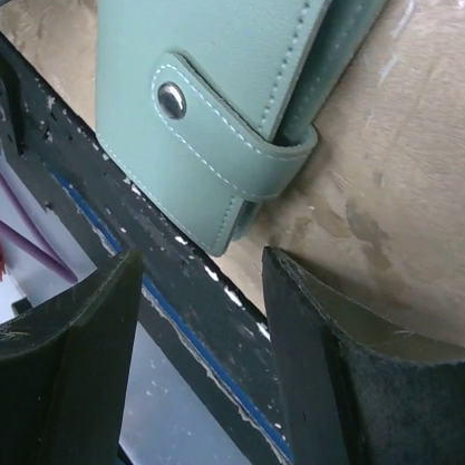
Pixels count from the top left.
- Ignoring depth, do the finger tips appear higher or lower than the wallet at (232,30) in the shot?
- Lower
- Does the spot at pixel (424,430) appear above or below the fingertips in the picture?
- Below
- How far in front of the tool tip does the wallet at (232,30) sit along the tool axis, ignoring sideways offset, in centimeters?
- About 0.6cm
